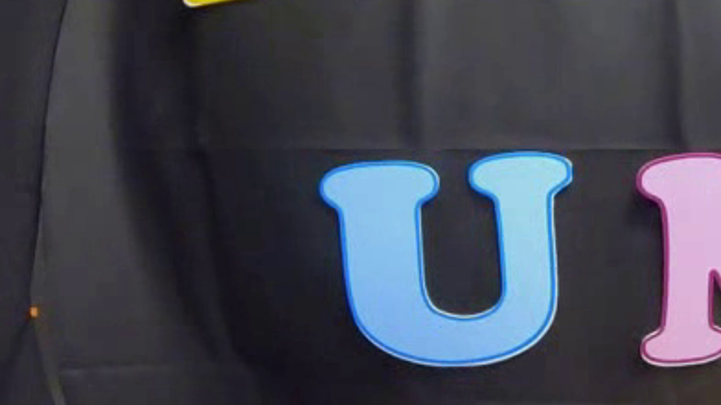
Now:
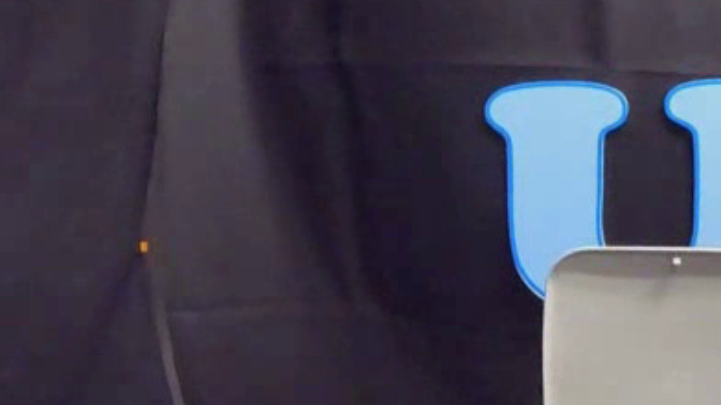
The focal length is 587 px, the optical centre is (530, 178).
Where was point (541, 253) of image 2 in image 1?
[376, 311]
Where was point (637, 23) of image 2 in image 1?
[445, 107]
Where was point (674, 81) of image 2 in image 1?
[477, 157]
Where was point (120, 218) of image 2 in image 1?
[15, 282]
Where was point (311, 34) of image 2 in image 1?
[173, 119]
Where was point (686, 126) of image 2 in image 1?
[489, 195]
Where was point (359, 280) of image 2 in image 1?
[222, 340]
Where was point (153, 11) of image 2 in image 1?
[39, 96]
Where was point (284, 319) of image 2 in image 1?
[159, 376]
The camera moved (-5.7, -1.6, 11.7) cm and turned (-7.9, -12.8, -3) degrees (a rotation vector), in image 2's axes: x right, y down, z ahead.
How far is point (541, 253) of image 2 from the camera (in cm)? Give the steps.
In image 1: (376, 311)
Lens distortion: too large to triangulate
Depth by eye ≈ 68.1 cm
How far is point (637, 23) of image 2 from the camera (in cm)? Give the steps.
In image 1: (445, 107)
Lens distortion: too large to triangulate
Depth by eye ≈ 62.9 cm
